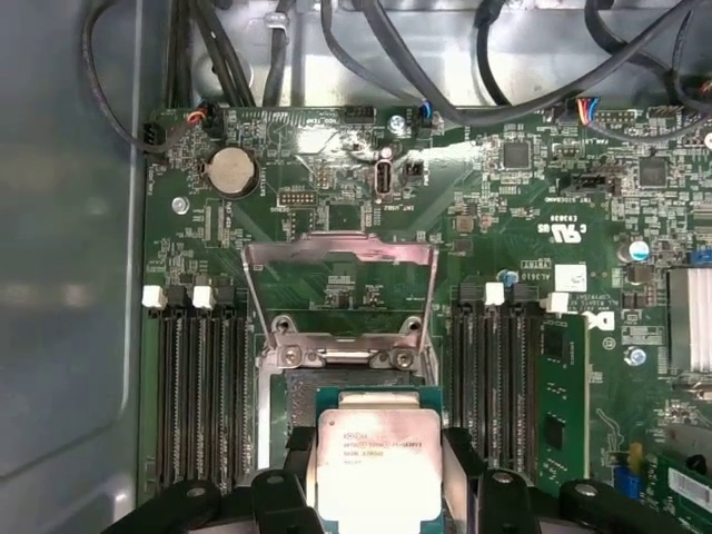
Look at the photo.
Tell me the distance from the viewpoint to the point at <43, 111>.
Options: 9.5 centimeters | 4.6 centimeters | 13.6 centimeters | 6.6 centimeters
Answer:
13.6 centimeters
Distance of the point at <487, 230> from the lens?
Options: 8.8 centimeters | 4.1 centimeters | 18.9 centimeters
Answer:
18.9 centimeters
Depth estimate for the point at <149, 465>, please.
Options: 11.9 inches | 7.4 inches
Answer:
7.4 inches
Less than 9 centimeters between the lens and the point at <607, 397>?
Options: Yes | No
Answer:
No
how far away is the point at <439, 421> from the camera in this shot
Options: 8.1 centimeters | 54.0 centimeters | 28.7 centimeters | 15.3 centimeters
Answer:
15.3 centimeters
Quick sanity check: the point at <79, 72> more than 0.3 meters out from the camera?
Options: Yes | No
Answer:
No
